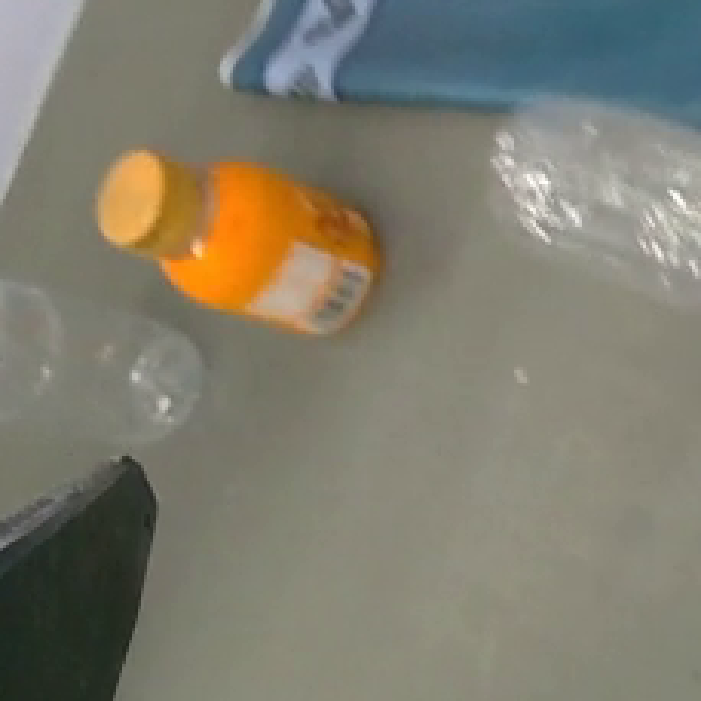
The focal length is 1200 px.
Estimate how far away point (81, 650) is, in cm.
12.1
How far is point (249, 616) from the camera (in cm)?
54.8
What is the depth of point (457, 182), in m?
0.533
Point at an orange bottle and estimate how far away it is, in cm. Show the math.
Position in the image: (240, 234)
Opposite edges: (104, 180), (369, 293)
Apparent span = √((369 − 104)² + (293 − 180)²) = 288 px
Actual span ≈ 12.4 cm
Depth = focal length × actual span / apparent span = 1200 × 12.4 / 288 = 51.7 cm
